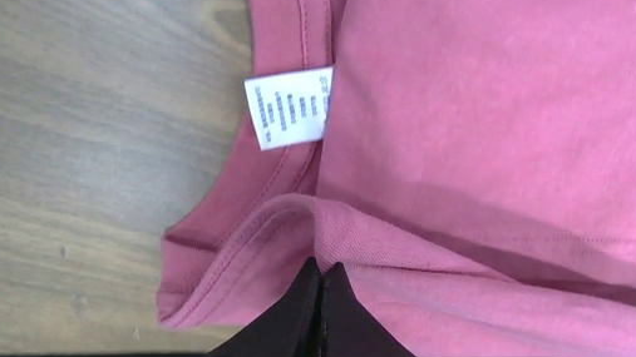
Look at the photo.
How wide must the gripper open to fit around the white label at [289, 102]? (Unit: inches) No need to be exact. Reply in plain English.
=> Somewhere near 1 inch.
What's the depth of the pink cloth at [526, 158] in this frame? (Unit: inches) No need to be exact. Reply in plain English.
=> 8 inches or so.
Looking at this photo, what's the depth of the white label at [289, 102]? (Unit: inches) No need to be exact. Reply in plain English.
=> About 7 inches.
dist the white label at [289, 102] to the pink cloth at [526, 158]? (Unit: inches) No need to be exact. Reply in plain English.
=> Straight line: 4 inches.
